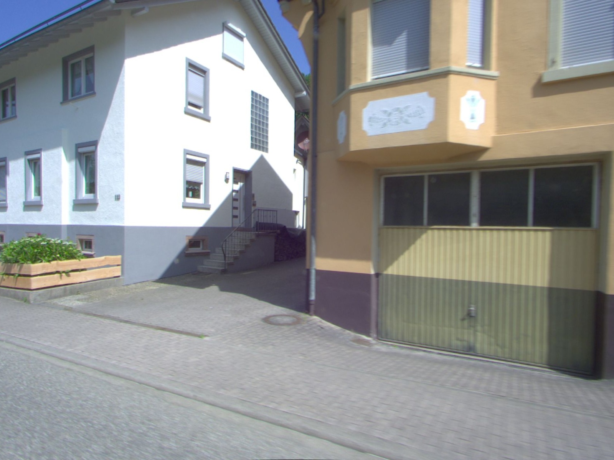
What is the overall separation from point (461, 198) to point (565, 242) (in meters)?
1.51

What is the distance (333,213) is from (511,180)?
287cm

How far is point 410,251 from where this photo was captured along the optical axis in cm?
652

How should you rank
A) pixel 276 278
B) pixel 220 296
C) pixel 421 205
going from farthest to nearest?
pixel 276 278 > pixel 220 296 > pixel 421 205

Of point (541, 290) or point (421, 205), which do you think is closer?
point (541, 290)

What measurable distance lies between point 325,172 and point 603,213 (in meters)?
4.13

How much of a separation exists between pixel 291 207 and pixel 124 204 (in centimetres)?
868

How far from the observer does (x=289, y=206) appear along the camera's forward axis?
17.7m

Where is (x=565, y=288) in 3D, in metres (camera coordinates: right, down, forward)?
(3.65, 0.81, 5.47)

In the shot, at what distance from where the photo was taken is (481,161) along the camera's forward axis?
18.8 ft

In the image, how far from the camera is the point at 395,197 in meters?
6.64

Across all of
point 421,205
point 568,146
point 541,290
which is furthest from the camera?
point 421,205

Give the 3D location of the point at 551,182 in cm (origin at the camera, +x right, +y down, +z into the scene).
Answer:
(349, -66, 555)

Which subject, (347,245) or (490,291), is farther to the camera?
(347,245)

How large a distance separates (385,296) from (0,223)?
1517 cm

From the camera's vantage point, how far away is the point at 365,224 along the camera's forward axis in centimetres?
663

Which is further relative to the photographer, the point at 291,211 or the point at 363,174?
the point at 291,211

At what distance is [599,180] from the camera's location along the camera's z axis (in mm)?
5308

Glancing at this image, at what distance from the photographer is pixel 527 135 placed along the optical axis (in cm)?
547

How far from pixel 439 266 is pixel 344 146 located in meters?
2.51

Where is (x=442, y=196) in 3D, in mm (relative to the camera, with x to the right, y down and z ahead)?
(2206, -522, 6256)

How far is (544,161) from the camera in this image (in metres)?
5.57

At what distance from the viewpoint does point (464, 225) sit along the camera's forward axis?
611 cm
